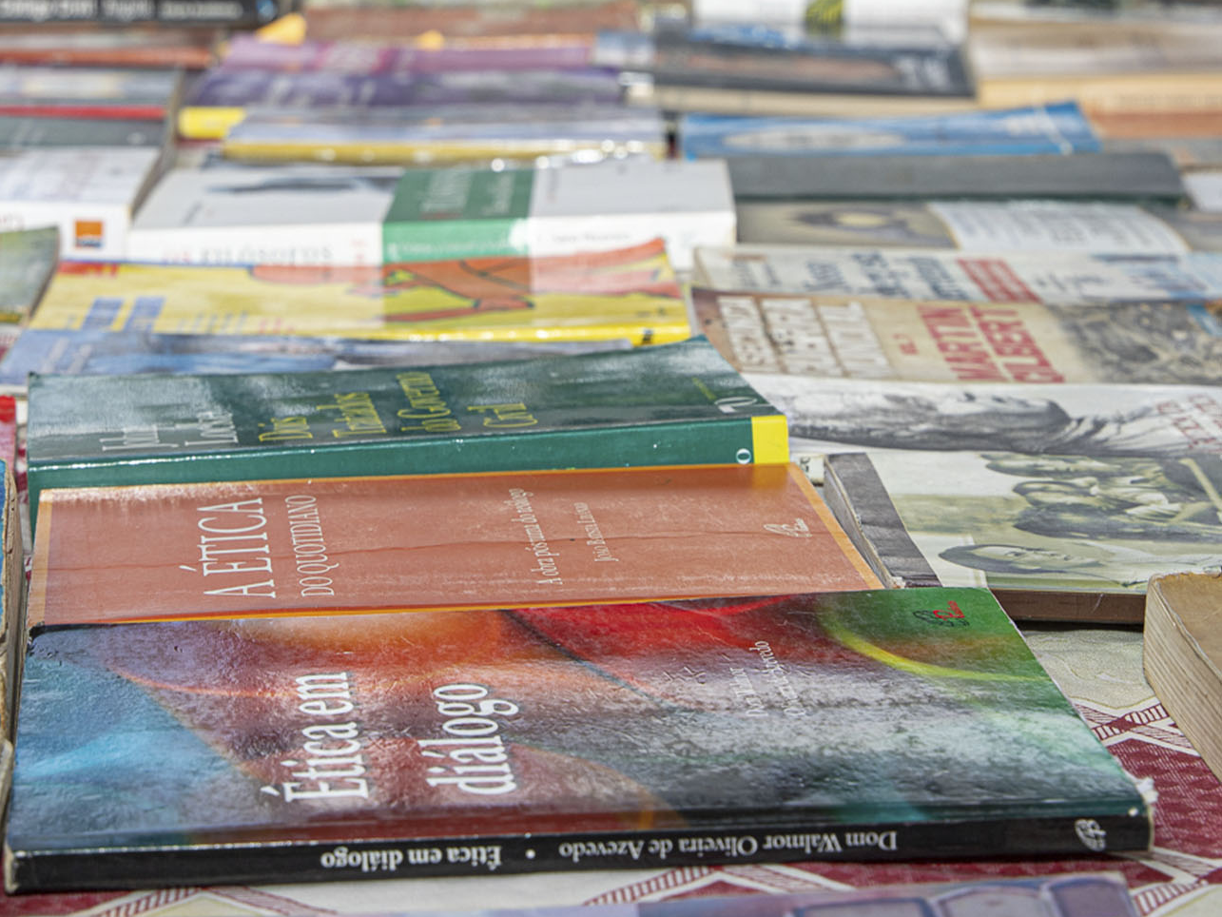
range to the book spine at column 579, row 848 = 0.582 meters
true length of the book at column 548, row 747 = 0.234 meters
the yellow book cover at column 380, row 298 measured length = 0.208 meters
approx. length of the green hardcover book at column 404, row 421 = 0.202 meters
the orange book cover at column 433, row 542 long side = 0.202 meters
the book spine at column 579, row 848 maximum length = 0.244 meters
